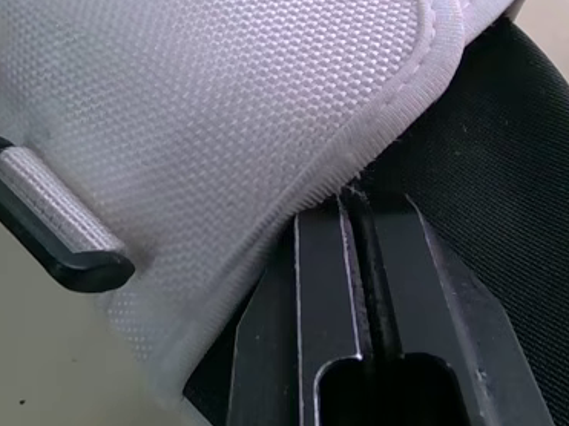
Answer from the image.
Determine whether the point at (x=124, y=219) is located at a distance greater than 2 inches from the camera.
yes
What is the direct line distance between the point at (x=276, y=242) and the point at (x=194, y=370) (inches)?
0.9 inches
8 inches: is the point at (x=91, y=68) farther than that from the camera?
no
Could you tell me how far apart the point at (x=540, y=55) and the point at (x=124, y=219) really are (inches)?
3.0 inches
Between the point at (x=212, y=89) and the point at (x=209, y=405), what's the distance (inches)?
1.8 inches
